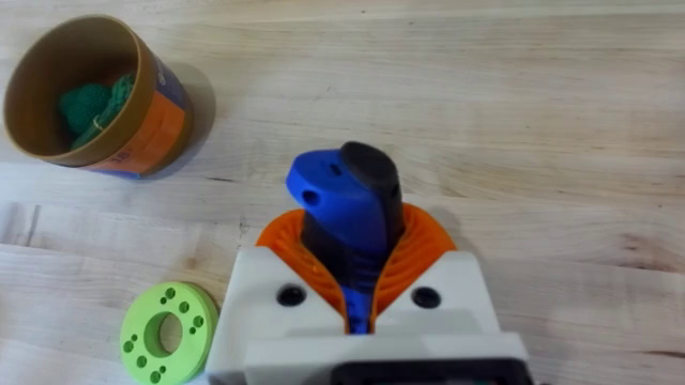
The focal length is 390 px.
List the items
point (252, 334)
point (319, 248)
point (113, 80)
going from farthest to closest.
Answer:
point (113, 80) → point (319, 248) → point (252, 334)

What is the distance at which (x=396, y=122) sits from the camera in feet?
1.245

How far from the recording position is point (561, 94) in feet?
1.167

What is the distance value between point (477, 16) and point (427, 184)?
18.2cm

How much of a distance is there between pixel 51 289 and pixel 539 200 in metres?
0.484

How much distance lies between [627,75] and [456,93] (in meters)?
0.148

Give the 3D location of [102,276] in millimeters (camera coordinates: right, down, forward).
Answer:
(-248, 91, 396)

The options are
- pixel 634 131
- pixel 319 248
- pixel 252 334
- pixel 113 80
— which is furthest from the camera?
pixel 113 80

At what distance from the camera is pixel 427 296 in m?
0.124

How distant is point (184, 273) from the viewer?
1.249ft

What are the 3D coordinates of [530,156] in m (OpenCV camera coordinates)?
(0.162, -0.027, 0.346)

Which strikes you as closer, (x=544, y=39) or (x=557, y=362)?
(x=557, y=362)

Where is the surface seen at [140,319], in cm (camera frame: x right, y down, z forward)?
(-18.8, 12.1, 35.6)

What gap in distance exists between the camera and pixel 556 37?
14.61 inches

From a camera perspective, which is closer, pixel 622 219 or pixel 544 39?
pixel 622 219

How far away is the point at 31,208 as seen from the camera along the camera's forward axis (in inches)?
17.12

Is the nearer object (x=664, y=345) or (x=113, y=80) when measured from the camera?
(x=664, y=345)

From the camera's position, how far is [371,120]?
38.5 cm

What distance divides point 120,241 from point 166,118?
14.0 centimetres

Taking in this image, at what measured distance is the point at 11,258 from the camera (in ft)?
1.388

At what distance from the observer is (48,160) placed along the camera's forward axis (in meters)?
0.331

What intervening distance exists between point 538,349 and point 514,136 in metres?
0.180

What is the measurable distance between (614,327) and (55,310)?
0.511 m
